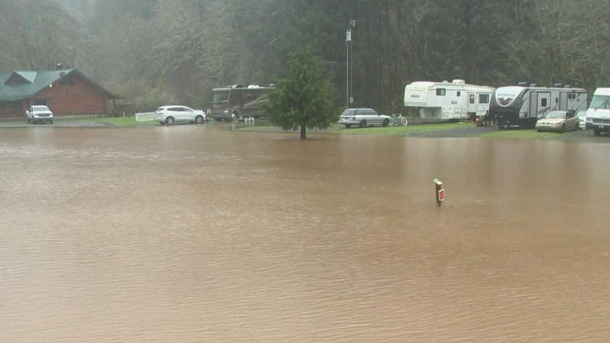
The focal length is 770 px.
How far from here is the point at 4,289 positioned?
33.8 ft

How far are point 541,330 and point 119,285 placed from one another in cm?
549

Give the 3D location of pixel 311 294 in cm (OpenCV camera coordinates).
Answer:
(8, 160, 1001)

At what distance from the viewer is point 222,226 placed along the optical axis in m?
15.0

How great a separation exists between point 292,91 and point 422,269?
30.5 m

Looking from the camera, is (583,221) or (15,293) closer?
(15,293)

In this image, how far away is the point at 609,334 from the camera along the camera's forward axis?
27.4 feet

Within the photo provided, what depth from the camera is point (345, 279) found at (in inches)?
426

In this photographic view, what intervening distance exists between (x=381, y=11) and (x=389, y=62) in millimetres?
4141

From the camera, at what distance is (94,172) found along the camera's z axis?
24550 millimetres

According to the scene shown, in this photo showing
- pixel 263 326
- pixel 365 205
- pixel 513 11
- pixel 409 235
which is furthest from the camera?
pixel 513 11

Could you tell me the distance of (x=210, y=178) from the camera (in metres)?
22.8

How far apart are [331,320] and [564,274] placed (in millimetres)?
4116

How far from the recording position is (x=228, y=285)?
10.5 metres

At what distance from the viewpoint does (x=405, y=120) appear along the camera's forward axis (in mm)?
51237

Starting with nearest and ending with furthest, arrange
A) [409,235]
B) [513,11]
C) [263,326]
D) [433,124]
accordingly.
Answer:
1. [263,326]
2. [409,235]
3. [433,124]
4. [513,11]

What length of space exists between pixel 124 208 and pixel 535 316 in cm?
1051

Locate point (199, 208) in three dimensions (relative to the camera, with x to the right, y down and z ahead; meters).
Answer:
(-2.34, 0.81, 17.25)

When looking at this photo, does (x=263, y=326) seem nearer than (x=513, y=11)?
Yes

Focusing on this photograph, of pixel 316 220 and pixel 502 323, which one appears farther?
pixel 316 220

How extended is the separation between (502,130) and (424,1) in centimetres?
2087

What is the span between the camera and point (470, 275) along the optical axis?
36.3ft

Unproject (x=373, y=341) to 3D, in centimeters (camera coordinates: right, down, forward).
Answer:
(72, 179, 809)
